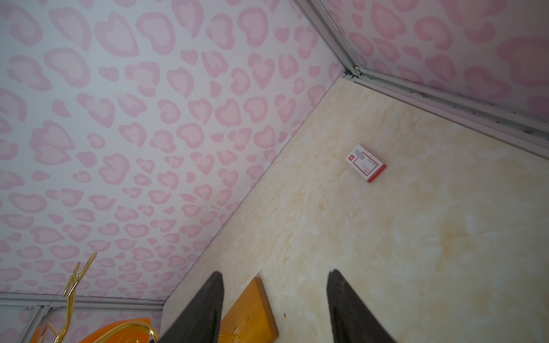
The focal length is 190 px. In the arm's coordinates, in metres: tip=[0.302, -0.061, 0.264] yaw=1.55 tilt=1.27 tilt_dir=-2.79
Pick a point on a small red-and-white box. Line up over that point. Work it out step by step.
Small red-and-white box: pixel (364, 162)
Where the gripper would land: (434, 308)
Offset right in the image ≈ -0.017 m
Offset up in the image ≈ 0.214 m
Image right, in the arm's axes = (cos(yaw), sin(yaw)) = (cos(1.55), sin(1.55)) = (0.021, 1.000)
Image up, in the arm's axes = (-sin(yaw), cos(yaw)) = (-1.000, 0.021)
Move = offset right × image right + offset up × image up = -0.017 × (0.021, 1.000) + 0.214 × (-1.000, 0.021) = (-0.214, -0.013) m
Goal = tip + move = (0.302, -0.061) + (-0.214, -0.013) = (0.088, -0.074) m
Length of the move = √((-0.214)² + (-0.013)²) = 0.214 m
Lined up before the move (within 0.02 m)? 0.214 ≥ 0.02, so no
